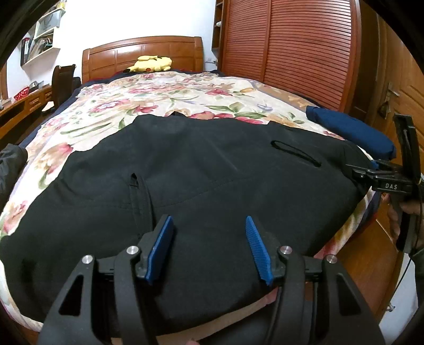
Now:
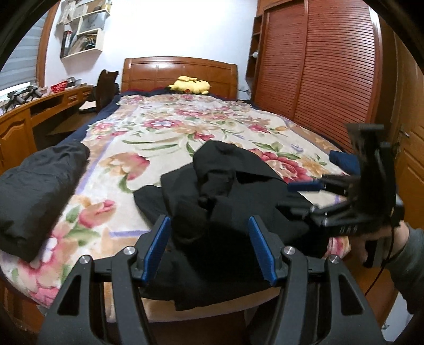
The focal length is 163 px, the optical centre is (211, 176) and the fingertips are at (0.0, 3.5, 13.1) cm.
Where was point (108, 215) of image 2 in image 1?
[19, 217]
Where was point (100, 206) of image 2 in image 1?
[17, 209]
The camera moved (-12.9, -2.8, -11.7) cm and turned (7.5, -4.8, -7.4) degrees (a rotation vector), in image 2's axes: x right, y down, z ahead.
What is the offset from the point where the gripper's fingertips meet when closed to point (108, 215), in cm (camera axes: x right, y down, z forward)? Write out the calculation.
Match in image 1: (19, 217)
Lens distortion: too large to triangulate
Depth by eye ≈ 24.7 cm
Right of the camera ≈ -18.6 cm
Down from the camera ≈ 7.0 cm
From the fingertips = (right, down, depth) - fingertips = (-18.6, 7.0, 24.7) - (0.0, 3.5, 13.1) = (-18.6, 3.5, 11.6) cm
Between the fingers? no
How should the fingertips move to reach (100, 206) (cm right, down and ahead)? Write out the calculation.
Match in image 1: (17, 209)
Lens distortion: too large to triangulate
Depth by eye ≈ 26.2 cm
Right of the camera ≈ -21.7 cm
Down from the camera ≈ 5.9 cm
From the fingertips = (right, down, depth) - fingertips = (-21.7, 5.9, 26.2) - (0.0, 3.5, 13.1) = (-21.7, 2.4, 13.1) cm
Between the fingers? no
